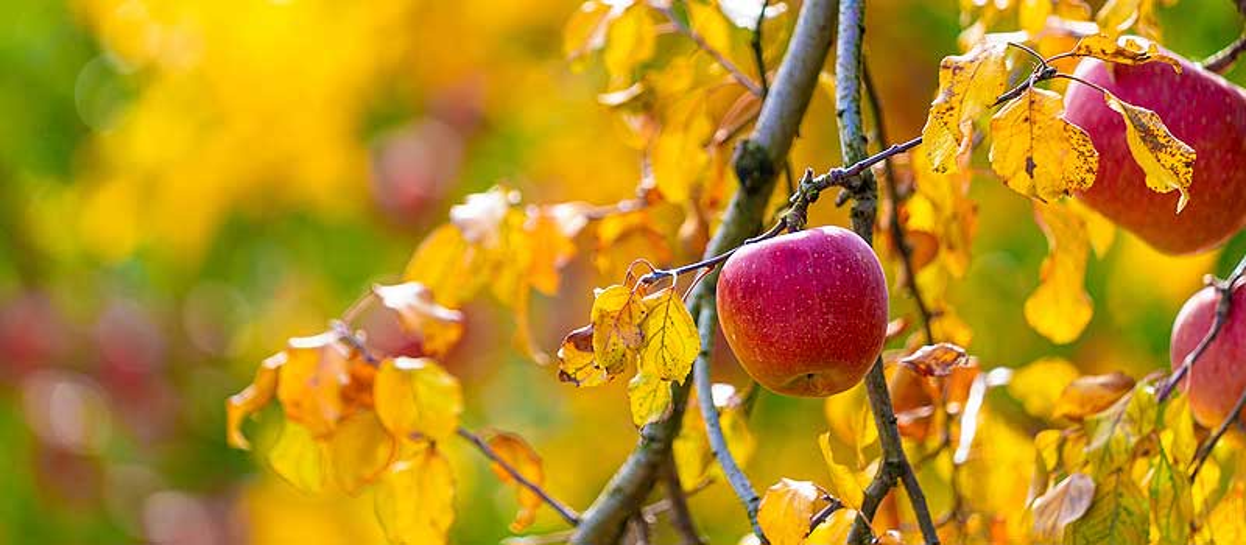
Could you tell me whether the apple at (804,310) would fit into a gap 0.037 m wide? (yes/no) No
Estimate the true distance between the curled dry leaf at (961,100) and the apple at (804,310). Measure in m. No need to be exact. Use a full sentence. Measured point to point, the curled dry leaf at (961,100) and the apple at (804,310) are 0.11 m apart.
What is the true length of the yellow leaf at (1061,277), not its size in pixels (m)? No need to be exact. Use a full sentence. The longest visible dimension of the yellow leaf at (1061,277) is 0.07 m.
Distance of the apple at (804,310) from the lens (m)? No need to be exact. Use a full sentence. The apple at (804,310) appears at a camera distance of 1.03 m.
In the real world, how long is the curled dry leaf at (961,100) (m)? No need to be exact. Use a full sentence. In the real world, the longest dimension of the curled dry leaf at (961,100) is about 0.05 m.
